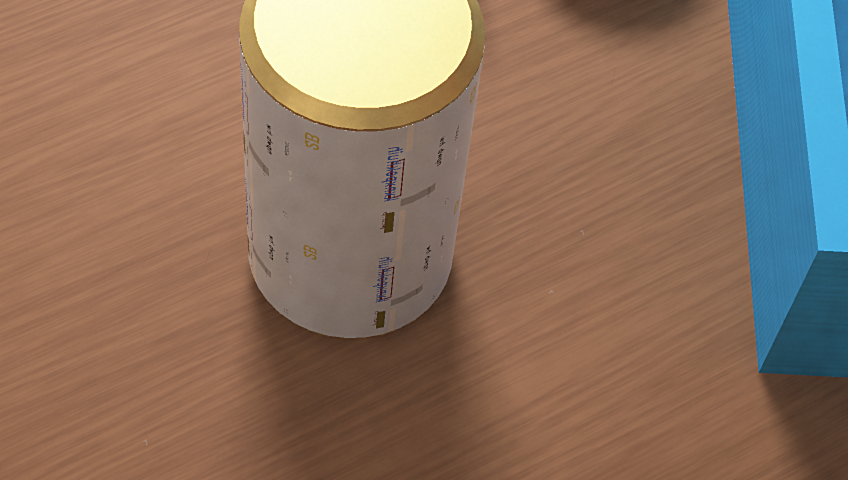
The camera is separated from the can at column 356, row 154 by 46.5 centimetres.
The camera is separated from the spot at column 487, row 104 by 60.9 centimetres.
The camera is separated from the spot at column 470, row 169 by 59.4 centimetres.
